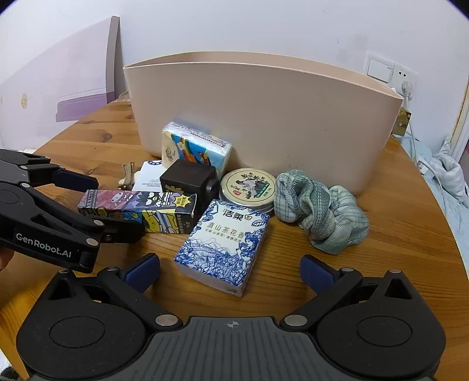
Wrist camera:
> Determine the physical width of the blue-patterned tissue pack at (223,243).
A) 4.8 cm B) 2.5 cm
A
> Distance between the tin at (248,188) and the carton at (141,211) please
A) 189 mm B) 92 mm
B
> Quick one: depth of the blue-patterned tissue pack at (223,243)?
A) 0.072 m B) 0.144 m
B
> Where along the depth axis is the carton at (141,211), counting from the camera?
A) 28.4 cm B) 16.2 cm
B
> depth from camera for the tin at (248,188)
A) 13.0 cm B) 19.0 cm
B
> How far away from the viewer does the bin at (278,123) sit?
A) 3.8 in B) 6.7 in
B
